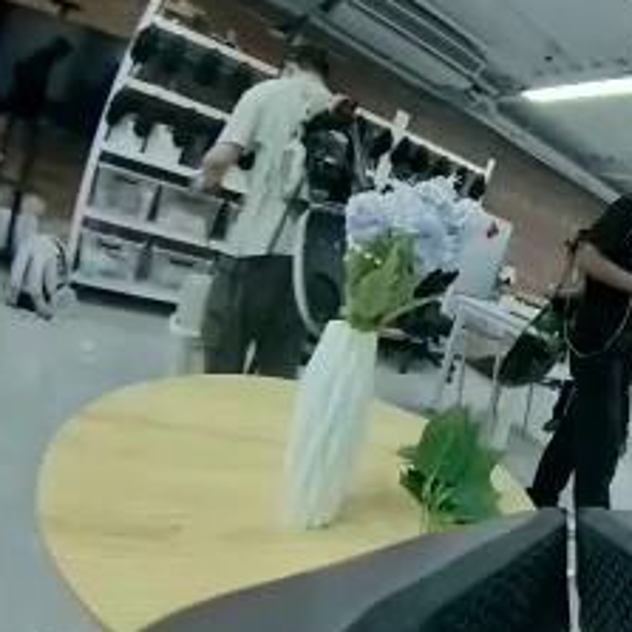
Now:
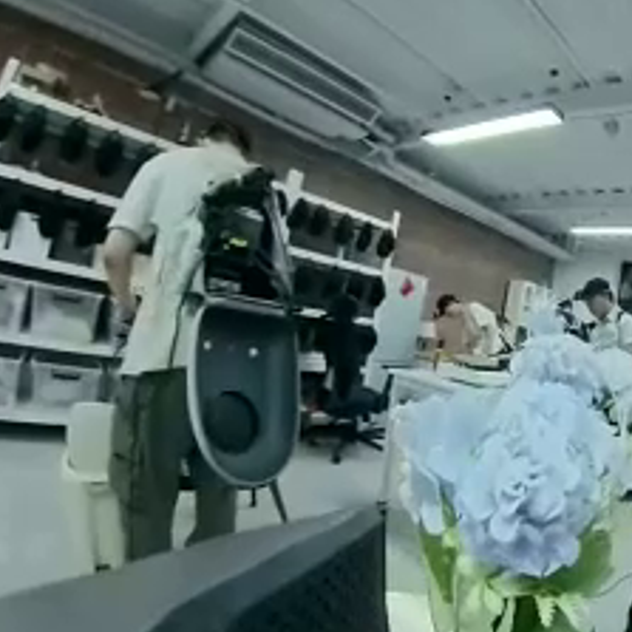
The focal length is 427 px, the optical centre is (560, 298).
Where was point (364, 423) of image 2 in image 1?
[433, 344]
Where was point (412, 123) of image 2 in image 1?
[513, 78]
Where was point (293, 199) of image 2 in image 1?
[398, 138]
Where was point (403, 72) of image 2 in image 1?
[508, 31]
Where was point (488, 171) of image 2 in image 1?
[583, 131]
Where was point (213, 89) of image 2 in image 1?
[335, 32]
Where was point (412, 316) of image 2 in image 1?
[494, 257]
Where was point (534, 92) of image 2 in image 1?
[628, 59]
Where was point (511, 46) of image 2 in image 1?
[607, 14]
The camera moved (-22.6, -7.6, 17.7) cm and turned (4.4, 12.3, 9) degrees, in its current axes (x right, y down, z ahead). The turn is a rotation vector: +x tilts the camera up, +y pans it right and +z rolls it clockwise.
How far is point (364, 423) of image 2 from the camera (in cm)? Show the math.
Match in image 1: (433, 344)
Lens distortion: too large to triangulate
Estimated depth ≈ 324.7 cm
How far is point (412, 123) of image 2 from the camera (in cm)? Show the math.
Match in image 1: (513, 78)
Lens distortion: too large to triangulate
Estimated depth ≈ 359.7 cm
